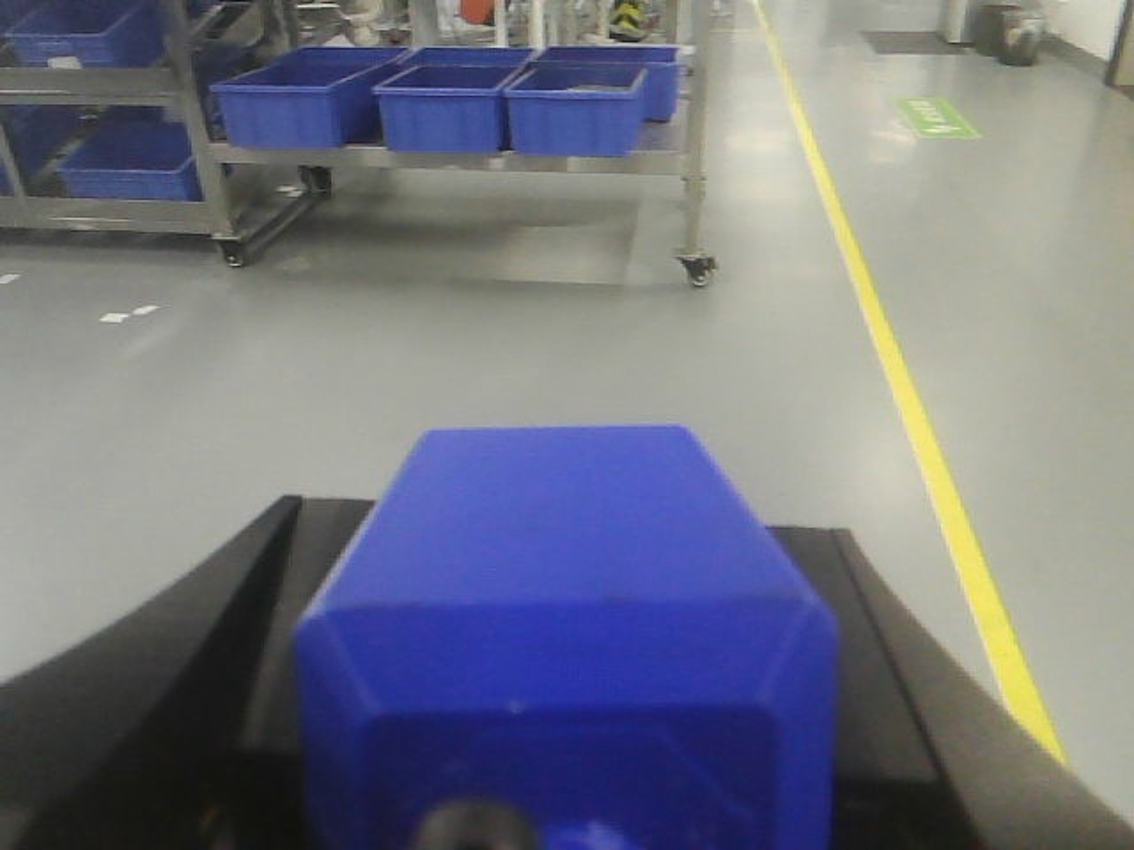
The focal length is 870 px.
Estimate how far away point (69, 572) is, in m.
1.578
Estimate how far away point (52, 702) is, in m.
0.069
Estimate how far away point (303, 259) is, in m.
2.838
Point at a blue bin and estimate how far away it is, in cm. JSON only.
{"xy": [560, 629], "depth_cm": 7.1}
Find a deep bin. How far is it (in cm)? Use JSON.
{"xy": [569, 110], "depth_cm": 221.5}
